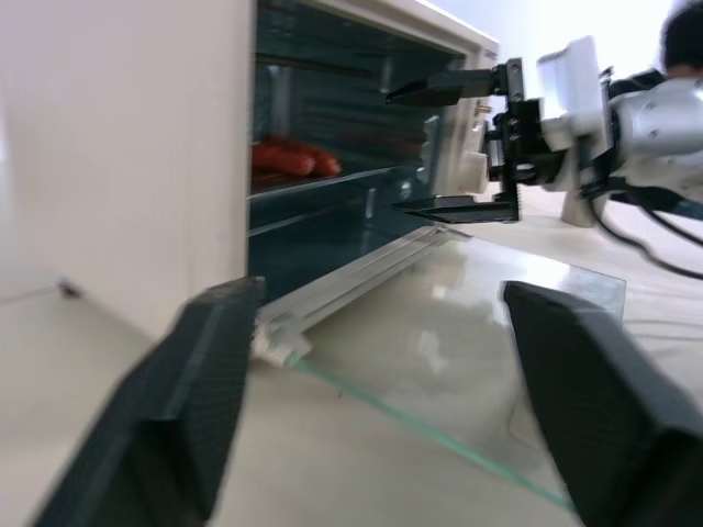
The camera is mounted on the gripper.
Please tell me the depth of pixel (197, 368) as seen from the camera. Give it in centimetres. Reply in plain English. The z-distance from the camera to pixel (197, 368) is 6.4 centimetres.
Estimate the camera's range to pixel (421, 99). Give it in centimetres. Reply in plain English. The distance from the camera to pixel (421, 99) is 33.5 centimetres.
Which of these two is further from the camera: pixel (283, 307), pixel (170, 342)? Reply in plain English. Of pixel (283, 307) and pixel (170, 342), the more distant from the viewpoint is pixel (283, 307).
How much distance separates the camera from pixel (246, 198)? Give it in centimetres. Reply in plain English. In this image, the depth of pixel (246, 198) is roughly 17.6 centimetres.
When you look at this picture and think about how far things are from the camera, which would you say is nearer, pixel (200, 110) or pixel (537, 302)? Reply in plain English. Depth-wise, of pixel (200, 110) and pixel (537, 302), the nearer is pixel (537, 302).
